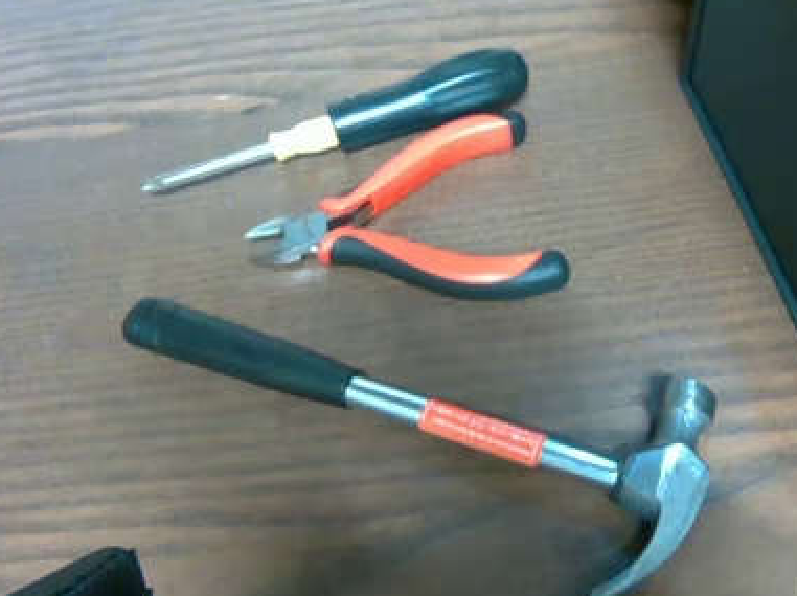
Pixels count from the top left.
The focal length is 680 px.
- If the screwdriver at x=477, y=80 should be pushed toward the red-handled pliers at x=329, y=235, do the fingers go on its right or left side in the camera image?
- Right.
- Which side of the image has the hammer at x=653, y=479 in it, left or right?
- Right.
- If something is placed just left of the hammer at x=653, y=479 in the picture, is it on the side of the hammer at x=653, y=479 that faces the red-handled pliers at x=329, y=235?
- Yes.
